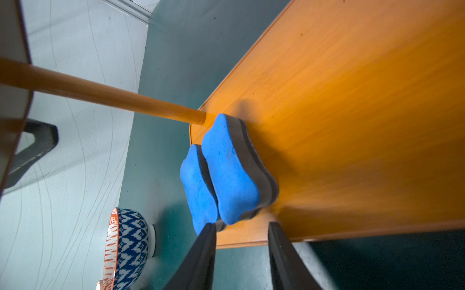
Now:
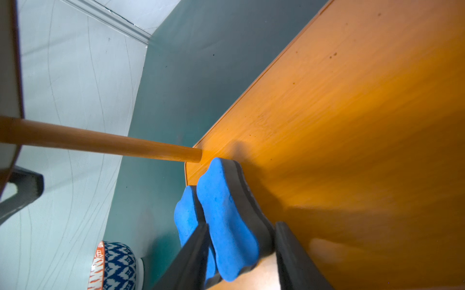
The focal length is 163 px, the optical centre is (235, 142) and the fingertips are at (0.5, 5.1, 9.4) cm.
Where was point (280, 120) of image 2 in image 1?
[284, 74]
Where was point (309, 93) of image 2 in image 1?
[315, 42]
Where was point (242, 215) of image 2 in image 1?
[244, 166]
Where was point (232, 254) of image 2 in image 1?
[233, 201]
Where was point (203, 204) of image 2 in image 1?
[207, 159]
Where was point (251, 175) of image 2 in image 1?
[254, 131]
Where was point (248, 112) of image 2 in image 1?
[253, 70]
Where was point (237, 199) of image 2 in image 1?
[239, 151]
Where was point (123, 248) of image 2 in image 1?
[135, 213]
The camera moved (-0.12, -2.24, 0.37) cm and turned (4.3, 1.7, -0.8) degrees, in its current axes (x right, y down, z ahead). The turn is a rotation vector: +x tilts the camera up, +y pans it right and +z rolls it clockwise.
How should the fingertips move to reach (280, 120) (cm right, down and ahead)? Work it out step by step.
In image 1: (284, 74)
Lens distortion: small, but non-square pixels can throw off triangulation
Estimated depth ≈ 12.2 cm
Right of the camera ≈ 3.4 cm
Down from the camera ≈ -1.5 cm
From the fingertips = (right, down, depth) − fingertips = (3.4, -1.5, 12.2) − (0.5, 5.1, 9.4) = (2.9, -6.6, 2.8) cm
Would the fingertips close on that exact spot? no
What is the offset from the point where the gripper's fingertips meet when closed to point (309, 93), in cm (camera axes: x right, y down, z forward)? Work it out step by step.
In image 1: (315, 42)
Lens distortion: small
With the camera's turn undone = (315, 42) rotated by (-4.3, -1.7, 0.8) degrees = (307, 60)
Parallax in y = 60 − 93 = -33 px
Pixels from centre = 60 − 142 = -82 px
Depth = (focal length × move down − pixels from centre × move ahead) / parallax = (163 × (-2.24) − (-82) × 0.37) / (-33) = (-365.12 − (-30.34)) / (-33) = -334.78 / (-33) = 10.1 cm
Right of the camera ≈ 4.7 cm
Down from the camera ≈ -2.8 cm
From the fingertips = (right, down, depth) − fingertips = (4.7, -2.8, 10.1) − (0.5, 5.1, 9.4) = (4.2, -7.9, 0.7) cm
Would the fingertips close on that exact spot? no
